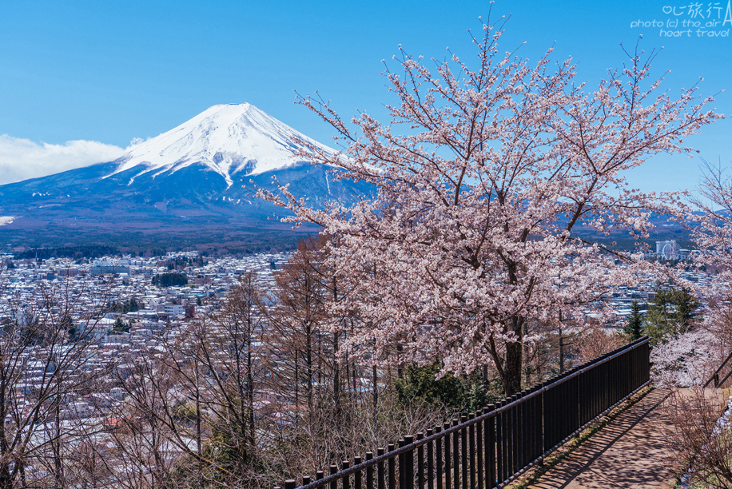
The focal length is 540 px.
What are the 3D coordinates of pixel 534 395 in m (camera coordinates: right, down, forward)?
(1.93, 1.72, 6.14)

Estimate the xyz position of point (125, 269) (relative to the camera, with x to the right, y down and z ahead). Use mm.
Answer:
(-33239, 3474, 73785)

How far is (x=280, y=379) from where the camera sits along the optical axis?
22.3 metres

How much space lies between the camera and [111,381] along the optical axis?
16493 mm

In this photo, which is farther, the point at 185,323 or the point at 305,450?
the point at 185,323

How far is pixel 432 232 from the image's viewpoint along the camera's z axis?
9.56 m

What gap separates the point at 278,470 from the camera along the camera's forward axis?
14.8 m

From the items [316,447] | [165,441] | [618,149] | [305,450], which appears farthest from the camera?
[165,441]

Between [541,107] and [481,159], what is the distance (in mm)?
1745

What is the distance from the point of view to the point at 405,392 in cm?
1567

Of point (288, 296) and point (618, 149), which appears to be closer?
point (618, 149)

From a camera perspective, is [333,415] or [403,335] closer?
[403,335]

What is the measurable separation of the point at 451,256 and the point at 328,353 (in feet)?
34.3

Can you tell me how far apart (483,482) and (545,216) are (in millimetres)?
5154

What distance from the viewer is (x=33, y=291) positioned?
1901 centimetres

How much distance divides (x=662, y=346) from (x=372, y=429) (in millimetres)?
17587

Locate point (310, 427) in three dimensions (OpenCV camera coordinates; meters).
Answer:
(-1.43, 4.71, 13.75)

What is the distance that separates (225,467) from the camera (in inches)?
653

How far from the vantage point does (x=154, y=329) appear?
20367mm

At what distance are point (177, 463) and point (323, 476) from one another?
14580 mm

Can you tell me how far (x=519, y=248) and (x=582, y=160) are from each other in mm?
2335

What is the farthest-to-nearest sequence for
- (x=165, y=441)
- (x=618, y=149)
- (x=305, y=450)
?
1. (x=165, y=441)
2. (x=305, y=450)
3. (x=618, y=149)

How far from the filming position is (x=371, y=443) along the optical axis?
10927 mm
